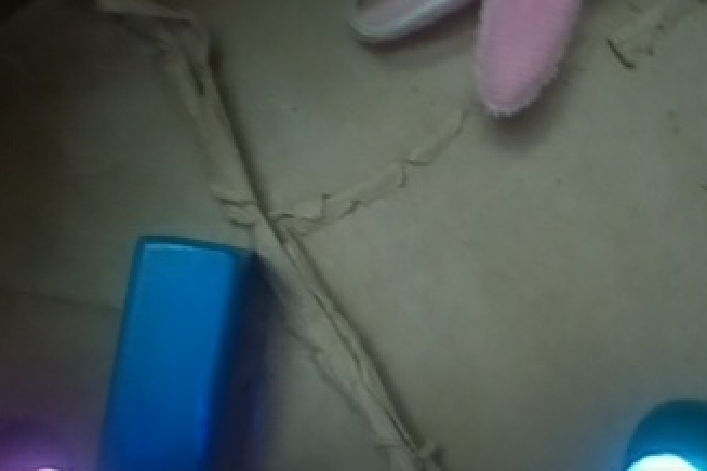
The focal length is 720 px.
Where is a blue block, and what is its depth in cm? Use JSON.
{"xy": [182, 316], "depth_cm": 11.2}
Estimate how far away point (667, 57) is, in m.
0.151
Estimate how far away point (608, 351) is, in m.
0.145
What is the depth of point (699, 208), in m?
0.147
